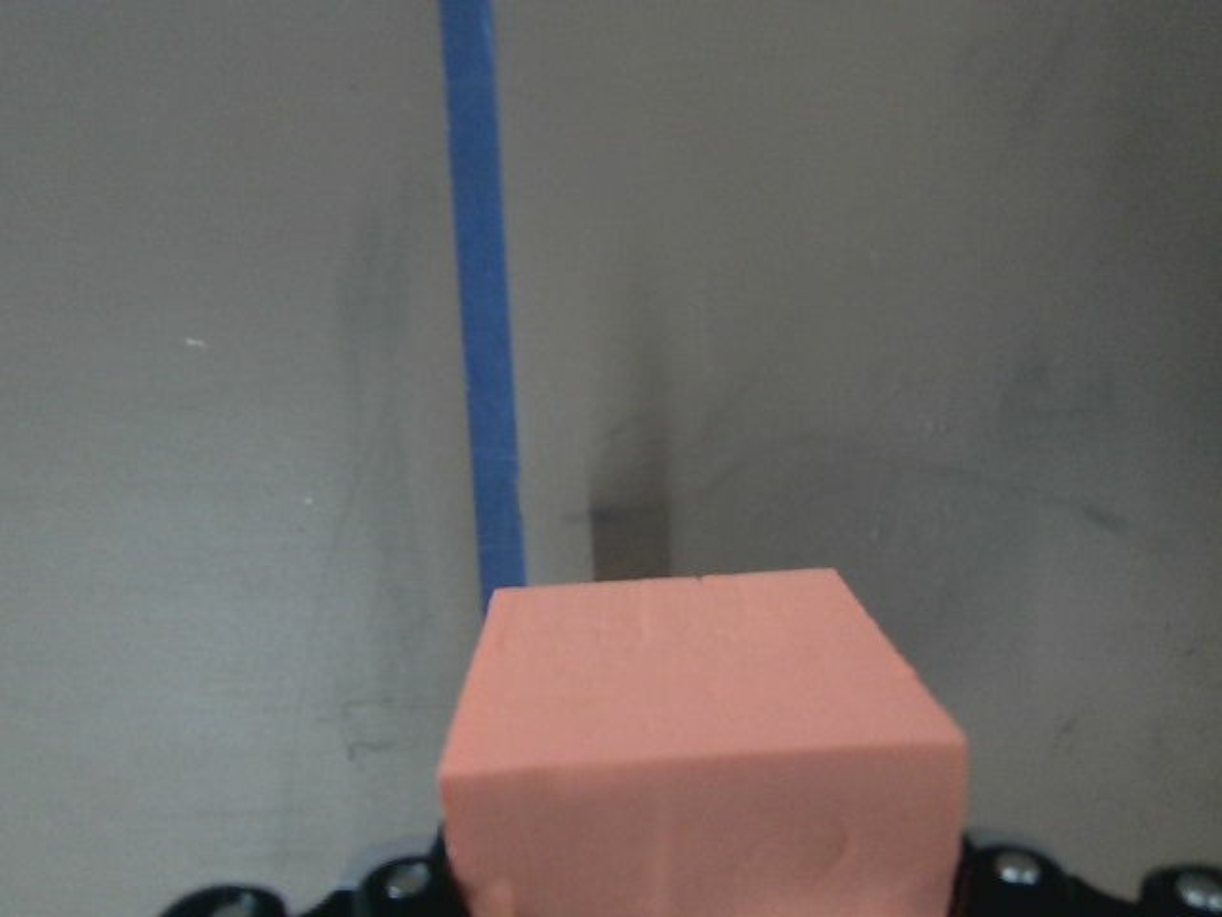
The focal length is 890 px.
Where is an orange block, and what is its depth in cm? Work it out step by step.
Location: (715, 746)
Endpoints: (447, 744), (965, 744)
Span in pixels = 965 - 447 = 518 px
Actual span ≈ 6.5 cm
Distance = focal length × actual span / span in pixels = 890 × 6.5 / 518 = 11.2 cm
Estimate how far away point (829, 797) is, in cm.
10.4
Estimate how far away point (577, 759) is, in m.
0.103
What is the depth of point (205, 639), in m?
0.189
